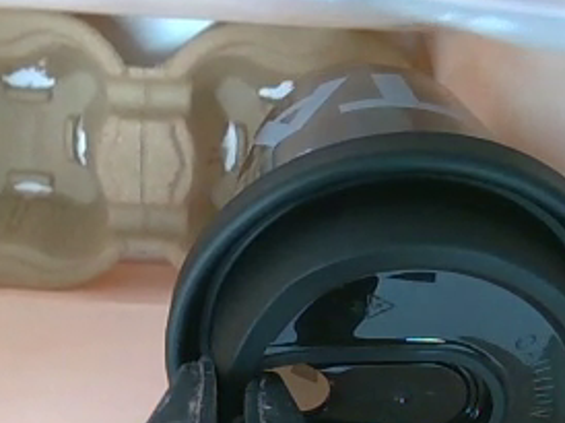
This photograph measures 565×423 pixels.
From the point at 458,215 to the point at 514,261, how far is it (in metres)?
0.012

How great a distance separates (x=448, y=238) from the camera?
0.129 meters

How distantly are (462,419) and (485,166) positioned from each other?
0.154 feet

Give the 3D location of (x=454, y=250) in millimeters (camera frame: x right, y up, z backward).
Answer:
(27, -6, -127)

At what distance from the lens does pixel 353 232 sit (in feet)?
0.429

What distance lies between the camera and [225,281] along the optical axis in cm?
14.2

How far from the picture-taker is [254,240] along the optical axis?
5.51 inches

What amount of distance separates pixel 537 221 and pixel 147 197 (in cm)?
19.7

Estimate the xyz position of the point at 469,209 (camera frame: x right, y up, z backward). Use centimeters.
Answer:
(3.0, 0.0, -13.4)

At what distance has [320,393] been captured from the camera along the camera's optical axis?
141 millimetres

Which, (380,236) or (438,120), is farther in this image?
(438,120)

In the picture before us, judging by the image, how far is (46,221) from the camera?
312mm

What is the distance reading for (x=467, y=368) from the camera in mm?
138

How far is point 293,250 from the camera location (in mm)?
132

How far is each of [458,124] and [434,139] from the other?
18 mm

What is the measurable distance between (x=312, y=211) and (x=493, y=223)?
0.030 m

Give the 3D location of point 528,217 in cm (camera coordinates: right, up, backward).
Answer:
(4.1, -0.1, -13.8)

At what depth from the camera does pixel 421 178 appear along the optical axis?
137 mm
